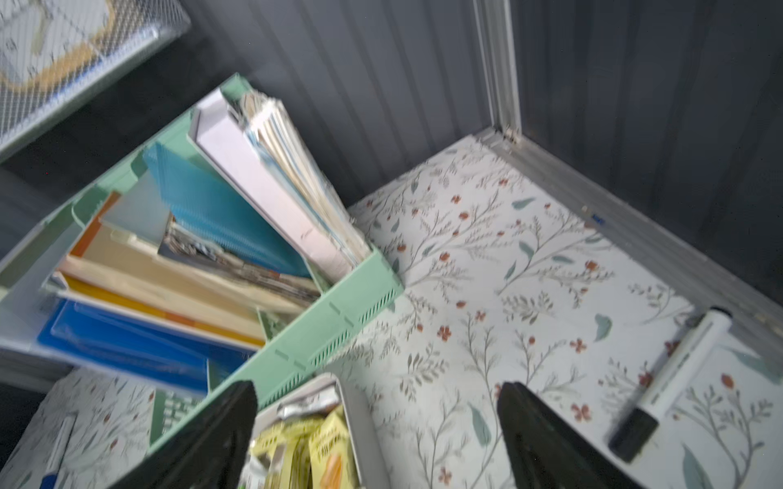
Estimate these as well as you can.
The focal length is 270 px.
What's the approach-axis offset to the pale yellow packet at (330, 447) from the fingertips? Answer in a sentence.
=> Along the gripper's pointing direction, the pale yellow packet at (330, 447) lies ahead of the fingertips by 8.5 cm.
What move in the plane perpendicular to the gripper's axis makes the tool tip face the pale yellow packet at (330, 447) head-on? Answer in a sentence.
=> Aligning the claw with the pale yellow packet at (330, 447) in the tool frame takes 4.7 cm to the left and 18.9 cm down.
